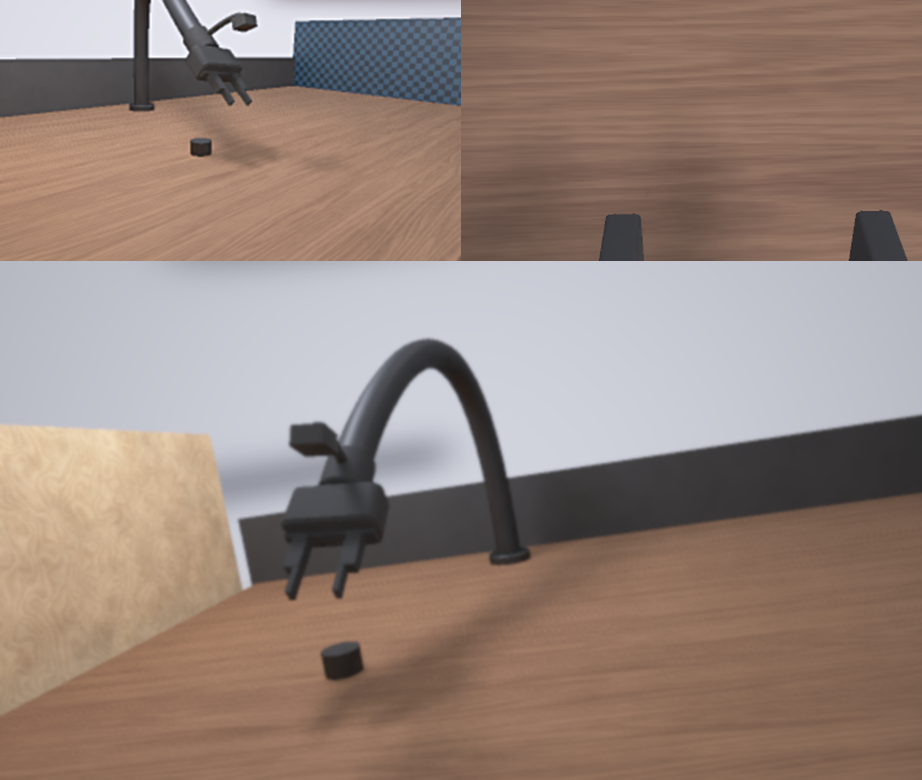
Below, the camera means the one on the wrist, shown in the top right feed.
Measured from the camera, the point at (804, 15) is 29 centimeters away.
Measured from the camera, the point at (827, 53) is 29 centimeters away.
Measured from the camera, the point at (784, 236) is 26 centimeters away.
